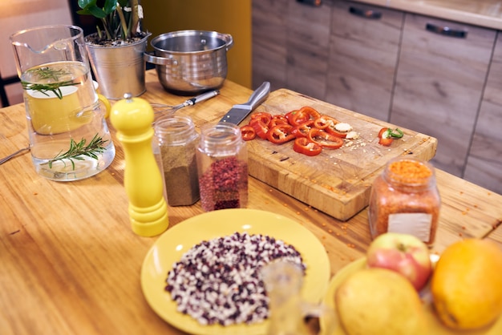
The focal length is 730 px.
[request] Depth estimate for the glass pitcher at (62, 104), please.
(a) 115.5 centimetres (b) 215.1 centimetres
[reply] a
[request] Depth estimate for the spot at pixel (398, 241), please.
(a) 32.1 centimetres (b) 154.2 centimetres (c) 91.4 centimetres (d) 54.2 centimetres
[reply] c
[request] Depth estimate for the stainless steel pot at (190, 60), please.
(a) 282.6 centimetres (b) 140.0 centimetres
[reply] b
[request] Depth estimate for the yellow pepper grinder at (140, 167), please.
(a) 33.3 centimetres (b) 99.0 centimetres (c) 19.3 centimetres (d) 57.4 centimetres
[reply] b
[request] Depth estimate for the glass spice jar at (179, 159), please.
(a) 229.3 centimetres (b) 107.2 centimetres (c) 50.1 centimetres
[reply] b
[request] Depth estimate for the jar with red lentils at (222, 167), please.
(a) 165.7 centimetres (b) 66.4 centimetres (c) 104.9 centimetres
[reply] c
